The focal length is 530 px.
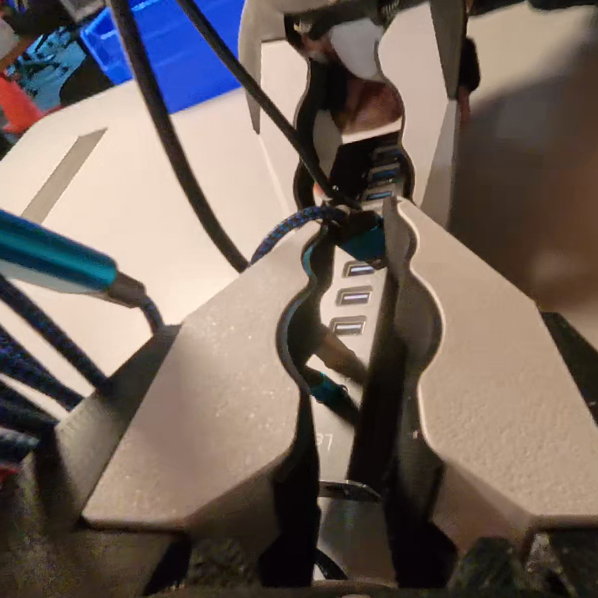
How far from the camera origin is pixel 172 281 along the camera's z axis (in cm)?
35.7

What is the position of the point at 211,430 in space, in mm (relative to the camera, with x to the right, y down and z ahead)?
(-12, 18, 78)

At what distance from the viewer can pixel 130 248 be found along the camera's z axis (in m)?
0.414

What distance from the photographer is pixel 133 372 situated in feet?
0.291

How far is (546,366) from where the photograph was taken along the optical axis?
0.082 m

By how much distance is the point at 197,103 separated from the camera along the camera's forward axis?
55.0 cm

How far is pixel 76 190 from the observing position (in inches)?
21.21

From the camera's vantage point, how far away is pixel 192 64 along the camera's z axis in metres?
0.510

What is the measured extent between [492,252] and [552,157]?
0.071 meters

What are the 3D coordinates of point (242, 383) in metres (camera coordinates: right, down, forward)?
(-0.008, 0.013, 0.085)

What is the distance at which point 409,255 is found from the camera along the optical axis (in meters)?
0.113

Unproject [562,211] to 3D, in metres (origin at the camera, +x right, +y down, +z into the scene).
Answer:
(0.128, -0.043, 0.242)

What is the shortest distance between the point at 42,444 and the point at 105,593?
0.083 feet

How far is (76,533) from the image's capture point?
0.068 metres
